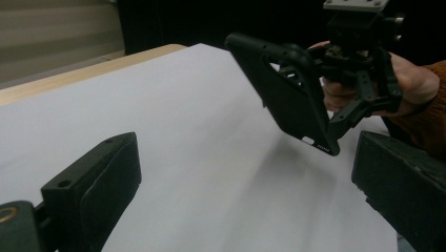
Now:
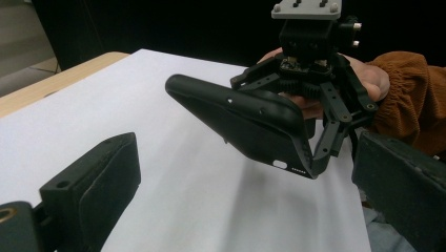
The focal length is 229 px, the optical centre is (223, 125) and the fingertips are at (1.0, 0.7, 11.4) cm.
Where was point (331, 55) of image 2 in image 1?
[375, 48]
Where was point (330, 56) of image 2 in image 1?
[374, 49]
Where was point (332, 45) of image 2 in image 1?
[377, 39]
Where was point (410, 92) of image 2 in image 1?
out of view
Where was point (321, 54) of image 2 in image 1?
[363, 45]
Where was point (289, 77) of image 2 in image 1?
[331, 63]
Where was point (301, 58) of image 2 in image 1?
[345, 47]
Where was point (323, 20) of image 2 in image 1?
[367, 12]
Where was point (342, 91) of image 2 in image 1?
[378, 83]
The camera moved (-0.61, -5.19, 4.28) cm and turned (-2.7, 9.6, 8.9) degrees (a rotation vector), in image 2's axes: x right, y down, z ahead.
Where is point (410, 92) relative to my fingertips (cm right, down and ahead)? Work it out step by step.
In image 1: out of view, so can't triangulate
Depth ≈ 26.7 cm
Right of the camera ≈ 22.1 cm
Down from the camera ≈ -3.9 cm
Offset = (right, down, depth) - fingertips = (22.1, -3.9, 26.7) - (1.0, 0.7, 11.4) = (21.1, -4.6, 15.3) cm
Would closing now pinch that exact spot? no
